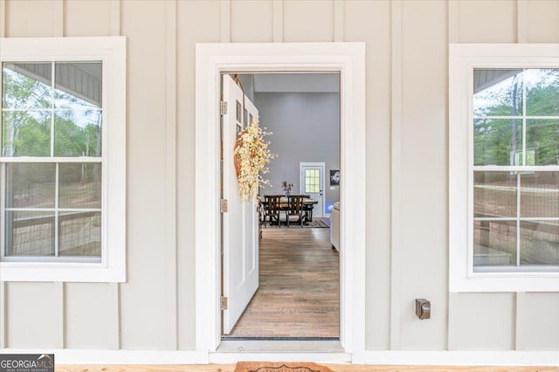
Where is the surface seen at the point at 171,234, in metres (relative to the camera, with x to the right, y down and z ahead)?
(-0.78, 0.35, 2.08)

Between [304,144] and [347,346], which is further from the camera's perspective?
[304,144]

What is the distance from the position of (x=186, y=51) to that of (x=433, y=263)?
2357 millimetres

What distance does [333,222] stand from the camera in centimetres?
562

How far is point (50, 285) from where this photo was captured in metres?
2.08

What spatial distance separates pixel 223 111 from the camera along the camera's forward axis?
2.20 metres

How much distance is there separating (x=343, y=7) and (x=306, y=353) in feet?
8.31

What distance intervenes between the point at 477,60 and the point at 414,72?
0.44 m

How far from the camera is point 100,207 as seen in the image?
82.8 inches

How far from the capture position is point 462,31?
6.72 feet

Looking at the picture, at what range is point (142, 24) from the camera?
2078mm

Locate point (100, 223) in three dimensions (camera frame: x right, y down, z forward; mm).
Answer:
(-1328, 281, 2115)

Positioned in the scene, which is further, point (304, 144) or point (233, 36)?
point (304, 144)

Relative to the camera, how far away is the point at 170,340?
2.09 meters

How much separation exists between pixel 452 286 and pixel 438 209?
561mm

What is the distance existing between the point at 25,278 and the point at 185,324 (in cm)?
120

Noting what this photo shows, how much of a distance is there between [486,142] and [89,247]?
301 centimetres

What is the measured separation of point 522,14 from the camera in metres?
2.02

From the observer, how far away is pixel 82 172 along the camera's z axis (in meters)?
2.10

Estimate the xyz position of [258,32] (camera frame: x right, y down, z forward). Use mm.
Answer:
(-155, -1108, 2066)
